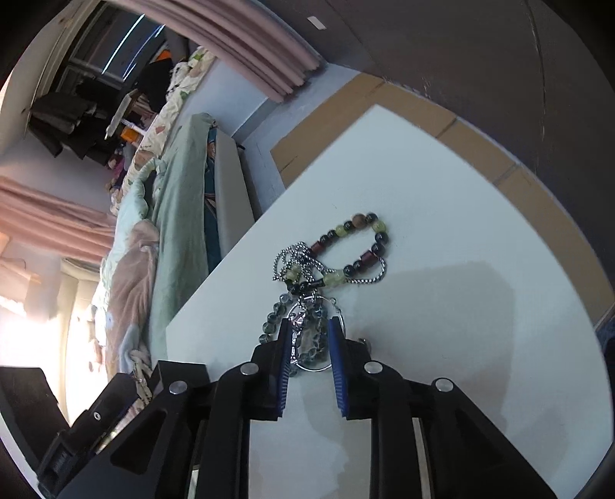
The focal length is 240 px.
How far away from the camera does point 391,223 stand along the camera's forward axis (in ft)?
0.467

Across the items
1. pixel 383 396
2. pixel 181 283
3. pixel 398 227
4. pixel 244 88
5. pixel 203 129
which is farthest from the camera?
pixel 244 88

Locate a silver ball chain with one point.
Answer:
[292,255]

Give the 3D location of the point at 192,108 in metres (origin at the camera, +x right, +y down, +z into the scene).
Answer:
(-0.763, -1.028, 1.190)

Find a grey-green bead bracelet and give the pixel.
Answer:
[275, 318]

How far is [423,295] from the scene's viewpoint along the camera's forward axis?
0.118 m

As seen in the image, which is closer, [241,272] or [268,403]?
[268,403]

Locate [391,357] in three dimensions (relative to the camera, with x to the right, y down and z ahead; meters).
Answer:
(0.047, 0.054, 0.120)

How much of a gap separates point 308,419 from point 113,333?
0.578 m

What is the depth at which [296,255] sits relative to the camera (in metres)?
0.187

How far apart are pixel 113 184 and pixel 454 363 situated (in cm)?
265.9

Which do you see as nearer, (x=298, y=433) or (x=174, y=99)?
(x=298, y=433)

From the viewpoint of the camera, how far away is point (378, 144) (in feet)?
0.539

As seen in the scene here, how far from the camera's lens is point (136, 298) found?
18.58 inches

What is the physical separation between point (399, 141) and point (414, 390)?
0.534ft

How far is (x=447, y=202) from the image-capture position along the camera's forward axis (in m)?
0.119

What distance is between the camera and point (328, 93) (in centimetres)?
104.6

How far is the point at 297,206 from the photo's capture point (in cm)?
20.8

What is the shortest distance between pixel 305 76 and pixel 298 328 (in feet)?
5.228
